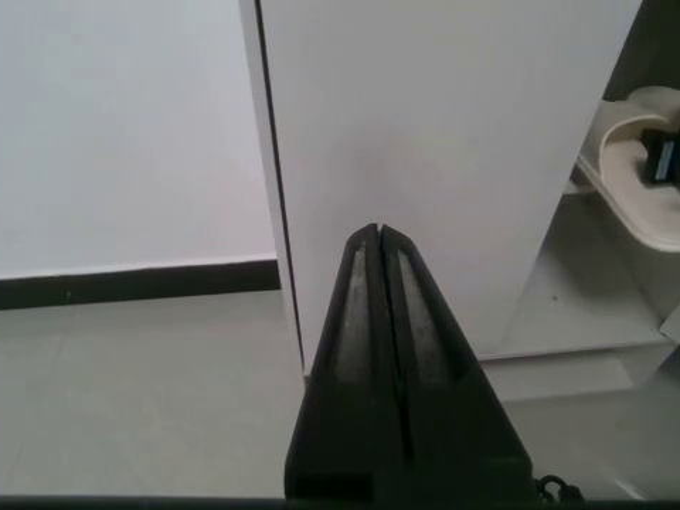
Question: Please tell me the depth of the spot at pixel (152, 233) as seen from the camera. Tell me briefly.
Answer: Roughly 67.3 centimetres from the viewpoint.

Question: Please tell me the depth of the spot at pixel (391, 80) as seen from the camera. Tell me briefly.
Answer: Roughly 29.5 centimetres from the viewpoint.

Question: Please tell me the depth of the spot at pixel (658, 309) as seen from the camera. Tell me briefly.
Answer: Roughly 56.8 centimetres from the viewpoint.

Question: Please tell me the depth of the spot at pixel (217, 412) as seen from the camera. Tell me briefly.
Answer: Roughly 63.0 centimetres from the viewpoint.

